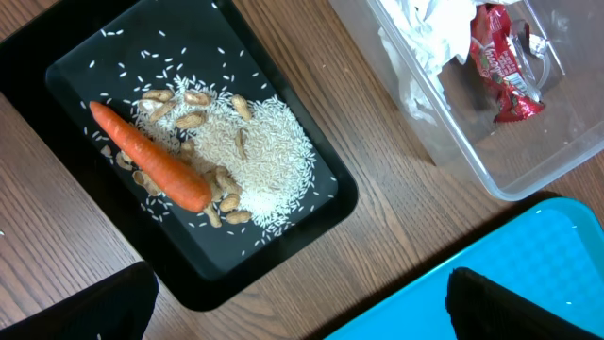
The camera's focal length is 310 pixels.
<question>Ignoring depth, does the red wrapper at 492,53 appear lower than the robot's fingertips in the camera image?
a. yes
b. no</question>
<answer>b</answer>
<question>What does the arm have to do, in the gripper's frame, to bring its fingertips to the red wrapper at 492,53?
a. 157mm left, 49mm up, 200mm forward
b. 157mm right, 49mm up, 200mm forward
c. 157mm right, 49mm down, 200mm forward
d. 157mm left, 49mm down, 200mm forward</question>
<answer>b</answer>
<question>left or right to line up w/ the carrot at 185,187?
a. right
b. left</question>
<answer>b</answer>
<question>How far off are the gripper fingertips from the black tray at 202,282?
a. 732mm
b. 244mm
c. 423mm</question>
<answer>b</answer>
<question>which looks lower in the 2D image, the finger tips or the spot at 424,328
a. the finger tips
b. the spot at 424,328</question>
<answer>b</answer>
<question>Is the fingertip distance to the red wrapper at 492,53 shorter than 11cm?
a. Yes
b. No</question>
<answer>b</answer>
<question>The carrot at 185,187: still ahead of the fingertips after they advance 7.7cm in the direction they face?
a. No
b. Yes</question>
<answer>b</answer>
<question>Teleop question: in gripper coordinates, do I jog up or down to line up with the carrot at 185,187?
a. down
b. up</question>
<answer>a</answer>
